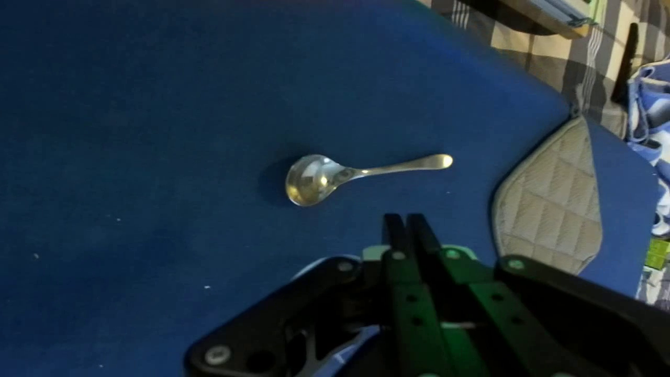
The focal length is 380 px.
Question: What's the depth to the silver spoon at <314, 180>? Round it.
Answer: ~25 cm

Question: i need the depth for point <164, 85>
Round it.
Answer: ~20 cm

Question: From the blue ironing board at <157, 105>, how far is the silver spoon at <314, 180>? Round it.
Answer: ~10 cm

